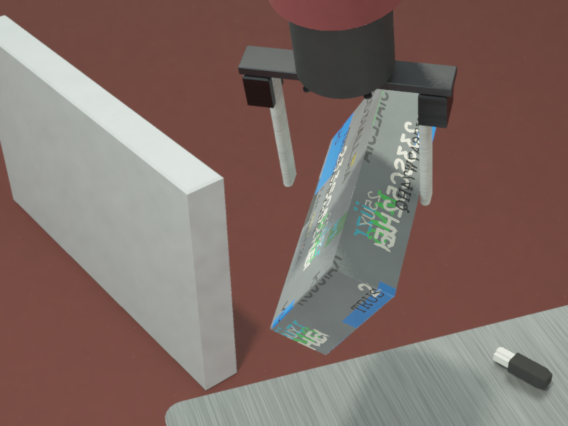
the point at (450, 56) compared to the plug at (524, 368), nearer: The plug at (524, 368)
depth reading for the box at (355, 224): 0.59 m
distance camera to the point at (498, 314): 1.93 m
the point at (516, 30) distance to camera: 2.88 m
